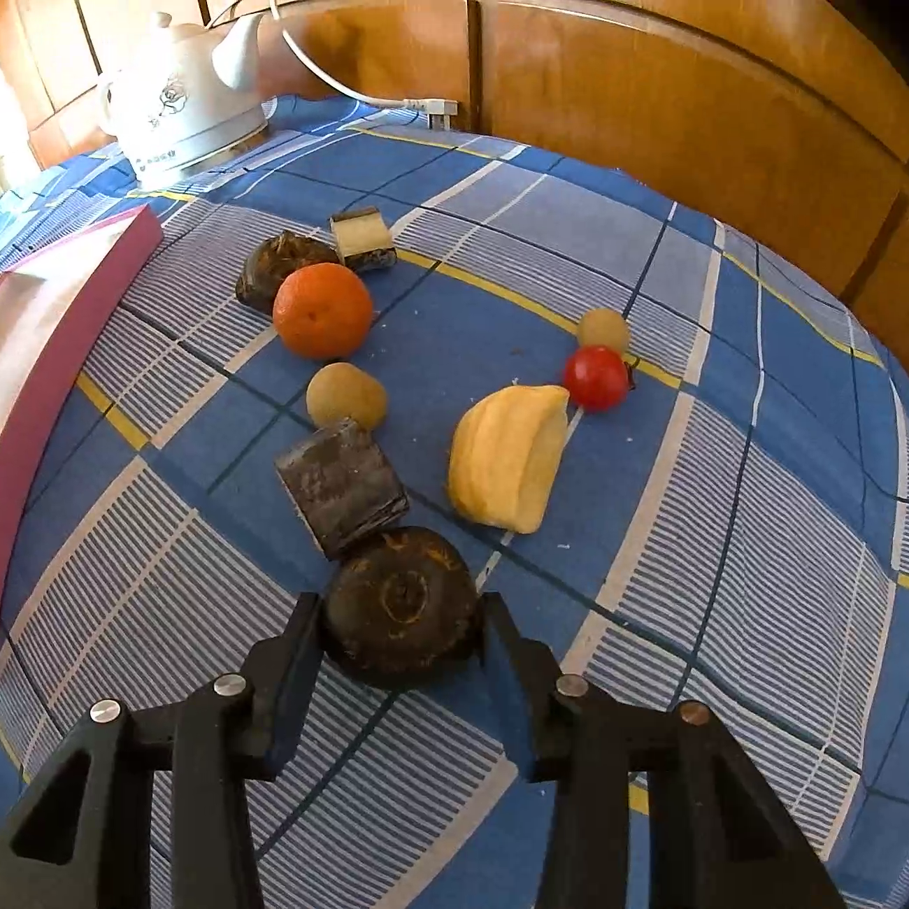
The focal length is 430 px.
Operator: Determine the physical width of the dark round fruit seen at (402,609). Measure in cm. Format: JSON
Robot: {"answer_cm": 4.0}
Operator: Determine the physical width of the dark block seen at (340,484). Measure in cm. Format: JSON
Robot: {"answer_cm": 2.7}
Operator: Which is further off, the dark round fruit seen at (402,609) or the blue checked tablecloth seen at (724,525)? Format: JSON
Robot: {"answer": "blue checked tablecloth"}
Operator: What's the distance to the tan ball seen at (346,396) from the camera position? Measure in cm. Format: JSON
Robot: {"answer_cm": 13.9}
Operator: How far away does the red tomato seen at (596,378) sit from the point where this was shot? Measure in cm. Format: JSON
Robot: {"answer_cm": 14.3}
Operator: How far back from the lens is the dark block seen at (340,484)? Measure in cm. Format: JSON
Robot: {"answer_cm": 11.2}
